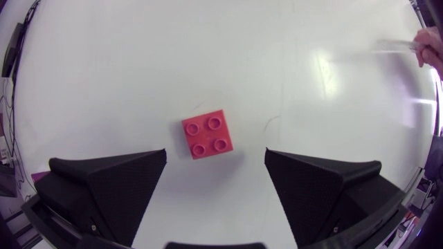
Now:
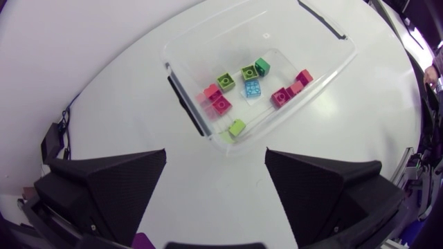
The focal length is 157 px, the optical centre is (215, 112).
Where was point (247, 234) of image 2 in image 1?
[210, 230]
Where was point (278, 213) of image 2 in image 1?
hidden
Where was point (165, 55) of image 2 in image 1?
out of view
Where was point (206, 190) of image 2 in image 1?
[143, 109]
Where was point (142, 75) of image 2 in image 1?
out of view
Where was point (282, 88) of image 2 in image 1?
out of view
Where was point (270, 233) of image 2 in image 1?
[256, 238]
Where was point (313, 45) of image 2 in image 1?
out of view
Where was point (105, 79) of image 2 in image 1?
out of view
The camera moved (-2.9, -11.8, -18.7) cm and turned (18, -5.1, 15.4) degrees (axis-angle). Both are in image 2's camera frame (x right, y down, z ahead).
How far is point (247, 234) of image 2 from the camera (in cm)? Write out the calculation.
Same point in image 1: (210, 230)
Lens distortion: too large to triangulate
Estimated depth ≈ 27.8 cm
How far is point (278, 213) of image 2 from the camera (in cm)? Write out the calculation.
Same point in image 1: hidden, so can't triangulate
Estimated depth ≈ 27.9 cm
